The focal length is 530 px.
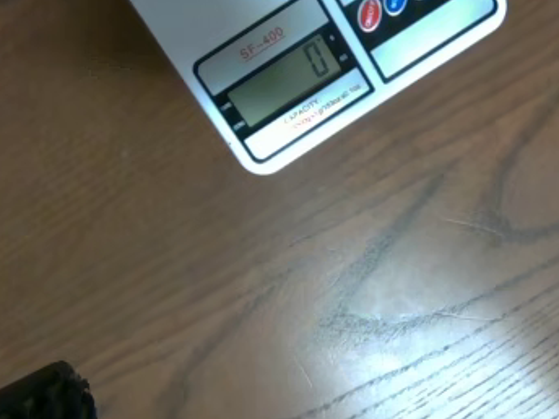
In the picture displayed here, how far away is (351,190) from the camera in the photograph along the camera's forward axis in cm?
27.2

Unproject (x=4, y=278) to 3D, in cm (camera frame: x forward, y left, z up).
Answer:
(28.3, 13.8, -3.5)

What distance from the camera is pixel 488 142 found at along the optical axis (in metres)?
0.266

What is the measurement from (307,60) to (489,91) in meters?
0.097

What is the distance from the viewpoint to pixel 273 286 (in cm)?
27.8

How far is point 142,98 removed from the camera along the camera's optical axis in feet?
0.891

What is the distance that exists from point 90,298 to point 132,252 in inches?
1.27

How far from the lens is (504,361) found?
27.7cm

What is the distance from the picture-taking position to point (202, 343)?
11.13 inches

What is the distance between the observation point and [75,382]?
9.6 centimetres

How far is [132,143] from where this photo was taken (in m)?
0.274

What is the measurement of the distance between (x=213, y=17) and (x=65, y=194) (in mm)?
115

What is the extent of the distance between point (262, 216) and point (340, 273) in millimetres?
50

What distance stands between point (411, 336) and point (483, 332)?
0.040 m

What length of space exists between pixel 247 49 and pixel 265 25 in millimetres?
14

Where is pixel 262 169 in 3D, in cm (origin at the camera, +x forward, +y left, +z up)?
(25.7, 0.7, 1.9)

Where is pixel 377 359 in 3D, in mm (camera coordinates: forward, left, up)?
(280, -53, -81)

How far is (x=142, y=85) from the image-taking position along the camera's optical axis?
27.1cm
